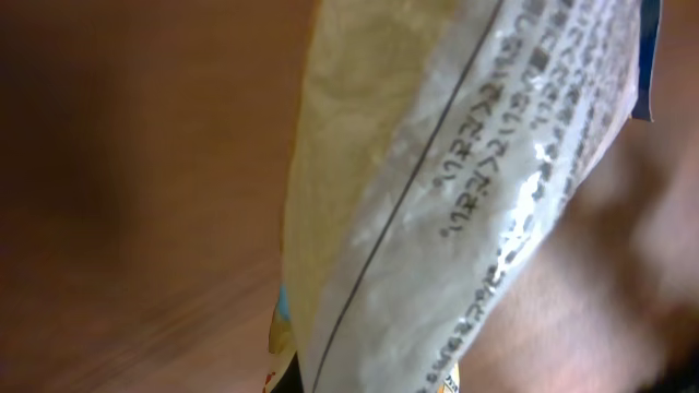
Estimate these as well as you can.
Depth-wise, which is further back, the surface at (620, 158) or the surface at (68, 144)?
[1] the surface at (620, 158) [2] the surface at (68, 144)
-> [1] the surface at (620, 158)
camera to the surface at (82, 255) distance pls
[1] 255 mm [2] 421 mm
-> [1] 255 mm
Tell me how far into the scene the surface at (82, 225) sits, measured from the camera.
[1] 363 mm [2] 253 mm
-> [2] 253 mm
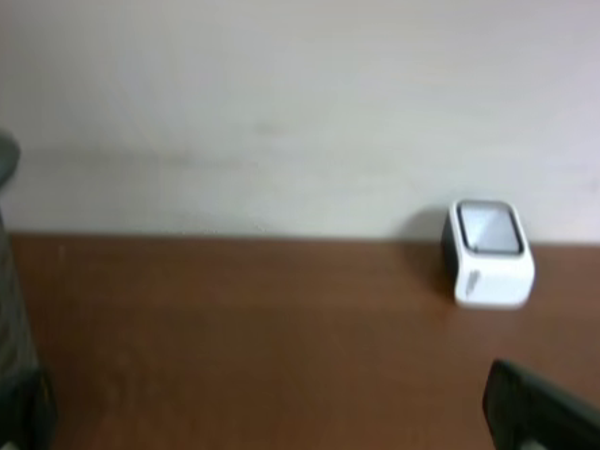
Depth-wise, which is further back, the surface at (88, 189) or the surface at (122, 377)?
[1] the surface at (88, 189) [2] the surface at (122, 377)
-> [1] the surface at (88, 189)
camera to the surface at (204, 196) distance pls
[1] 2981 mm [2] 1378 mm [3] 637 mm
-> [3] 637 mm
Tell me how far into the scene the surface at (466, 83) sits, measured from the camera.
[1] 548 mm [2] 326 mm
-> [1] 548 mm
